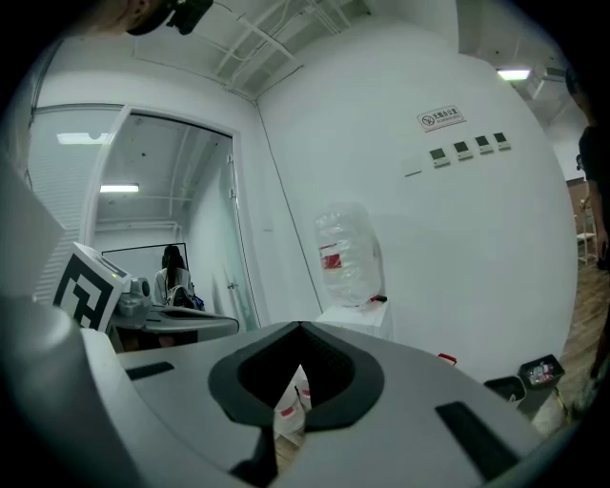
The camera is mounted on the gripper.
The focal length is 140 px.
Determine the distance from the bottle at column 348, row 253 to the spot at pixel column 380, row 311. Measure in centimeters. Answer in JSON.
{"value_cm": 30.3}
Is the spot at pixel column 229, row 153 less than 300 centimeters out from the lens? Answer in JSON.
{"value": true}
Assess if the spot at pixel column 265, row 290 is at a larger distance from the camera than the bottle at column 348, row 253. Answer in JSON.
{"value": true}
Estimate the real-world distance between the spot at pixel column 405, row 256 and the spot at pixel column 268, row 284. Measure in centimeters. Answer in JSON.
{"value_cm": 90.5}
Is the gap between the camera and the spot at pixel column 342, row 122 smaller than 40 centimeters? Answer in JSON.
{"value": false}
Relative to the camera, is the spot at pixel column 380, row 311 nearer than the spot at pixel column 268, row 284? Answer in JSON.
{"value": true}
I'd like to know the distance between the spot at pixel column 229, row 153 and the spot at pixel column 265, row 290. Measure in centimeters. Answer in JSON.
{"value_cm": 125.2}
please estimate depth for the spot at pixel column 405, row 256
Measure in centimeters. Answer in JSON.
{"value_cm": 64.0}
